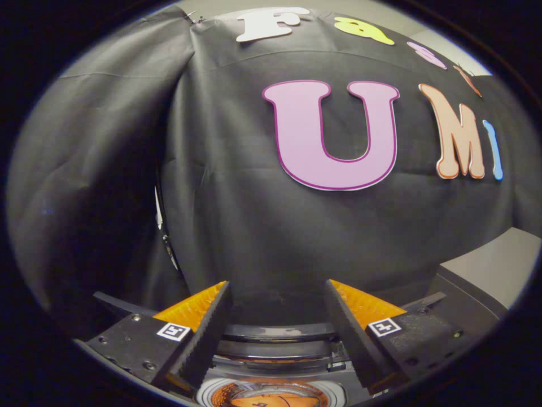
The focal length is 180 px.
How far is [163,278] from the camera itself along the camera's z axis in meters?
0.324

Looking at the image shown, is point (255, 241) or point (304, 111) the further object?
point (255, 241)

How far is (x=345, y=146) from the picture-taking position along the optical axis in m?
0.345

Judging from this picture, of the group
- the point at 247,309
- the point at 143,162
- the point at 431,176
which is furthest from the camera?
the point at 247,309

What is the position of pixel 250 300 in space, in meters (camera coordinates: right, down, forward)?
(-0.062, 0.311, 0.453)

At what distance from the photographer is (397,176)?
332 millimetres

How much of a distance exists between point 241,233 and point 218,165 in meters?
0.179

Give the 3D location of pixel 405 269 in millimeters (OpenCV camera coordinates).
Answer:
(361, 202, 373)

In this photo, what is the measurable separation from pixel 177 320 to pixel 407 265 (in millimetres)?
525

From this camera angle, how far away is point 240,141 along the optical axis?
38.2 cm

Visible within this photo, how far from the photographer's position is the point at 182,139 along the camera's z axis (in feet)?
1.005

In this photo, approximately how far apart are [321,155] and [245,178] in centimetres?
16.9

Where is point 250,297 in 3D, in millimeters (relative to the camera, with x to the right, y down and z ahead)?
(-61, 295, 450)

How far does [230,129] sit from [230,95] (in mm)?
109

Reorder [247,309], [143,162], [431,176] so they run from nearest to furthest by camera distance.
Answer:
[143,162] < [431,176] < [247,309]

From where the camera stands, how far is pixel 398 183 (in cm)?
33.5

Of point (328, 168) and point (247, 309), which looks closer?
point (328, 168)

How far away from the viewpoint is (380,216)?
0.360 m

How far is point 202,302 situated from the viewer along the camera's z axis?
0.104 m

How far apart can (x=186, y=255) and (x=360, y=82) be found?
563mm

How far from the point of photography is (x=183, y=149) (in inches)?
12.19

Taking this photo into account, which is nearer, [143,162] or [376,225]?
[143,162]

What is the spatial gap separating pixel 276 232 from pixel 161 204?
26.0 centimetres
